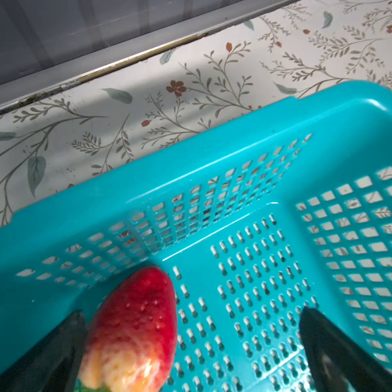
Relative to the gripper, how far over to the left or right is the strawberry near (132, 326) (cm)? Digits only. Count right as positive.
-4

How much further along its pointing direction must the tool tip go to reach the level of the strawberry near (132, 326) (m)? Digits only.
0.03

